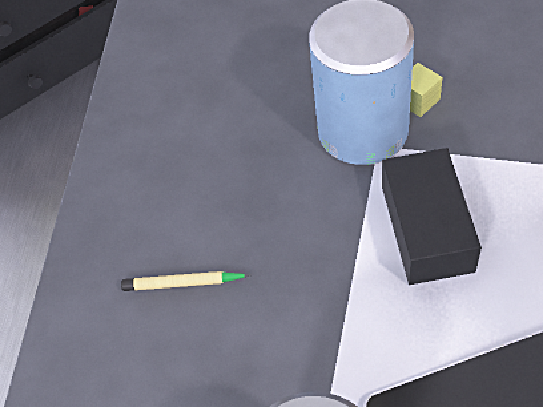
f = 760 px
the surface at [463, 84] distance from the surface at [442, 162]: 12.1 centimeters
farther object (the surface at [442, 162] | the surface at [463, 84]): The surface at [463, 84]
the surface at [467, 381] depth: 49.1 centimeters
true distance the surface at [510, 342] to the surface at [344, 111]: 20.3 centimeters
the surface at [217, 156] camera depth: 63.3 centimeters
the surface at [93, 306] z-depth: 56.6 centimeters
